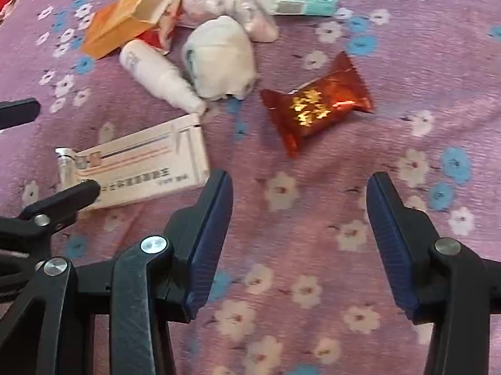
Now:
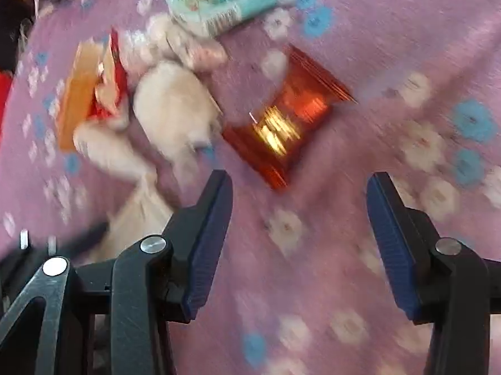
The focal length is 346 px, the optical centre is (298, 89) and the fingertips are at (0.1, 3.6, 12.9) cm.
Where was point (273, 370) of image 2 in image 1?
[225, 310]
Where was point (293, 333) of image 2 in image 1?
[257, 281]
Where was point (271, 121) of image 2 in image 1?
[309, 100]
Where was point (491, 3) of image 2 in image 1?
[499, 88]
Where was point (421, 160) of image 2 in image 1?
[408, 178]
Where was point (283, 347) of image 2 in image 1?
[243, 290]
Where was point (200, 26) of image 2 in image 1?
[272, 3]
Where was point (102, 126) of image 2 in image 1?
[151, 48]
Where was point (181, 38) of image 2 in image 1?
[249, 5]
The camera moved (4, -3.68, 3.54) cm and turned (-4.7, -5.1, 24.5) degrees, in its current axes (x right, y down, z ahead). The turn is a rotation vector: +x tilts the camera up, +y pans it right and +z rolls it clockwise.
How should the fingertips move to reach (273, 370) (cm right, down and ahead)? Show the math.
Match in image 1: (225, 310)
Lens distortion: too large to triangulate
Estimated depth ≈ 14.2 cm
Right of the camera ≈ -1.4 cm
Down from the camera ≈ 15.4 cm
From the fingertips = (right, down, depth) - fingertips = (-1.4, 15.4, 14.2) - (0.1, 3.6, 12.9) = (-1.5, 11.8, 1.3) cm
Would the fingertips close on that exact spot? no
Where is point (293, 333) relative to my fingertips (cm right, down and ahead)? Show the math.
Match in image 1: (257, 281)
Lens distortion: too large to triangulate
Estimated depth ≈ 15.1 cm
Right of the camera ≈ -0.2 cm
Down from the camera ≈ 13.0 cm
From the fingertips = (right, down, depth) - fingertips = (-0.2, 13.0, 15.1) - (0.1, 3.6, 12.9) = (-0.3, 9.4, 2.2) cm
Would the fingertips close on that exact spot? no
